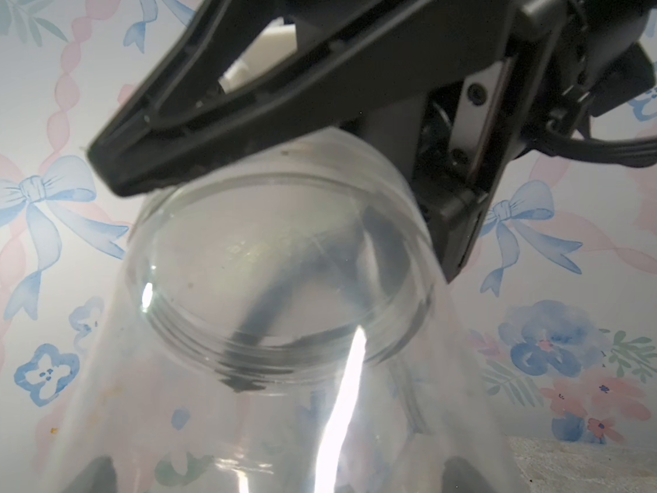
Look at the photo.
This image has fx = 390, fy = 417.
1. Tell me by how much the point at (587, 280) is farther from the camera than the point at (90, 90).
~0.119 metres
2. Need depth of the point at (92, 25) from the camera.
~0.544 metres
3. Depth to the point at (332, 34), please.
~0.068 metres
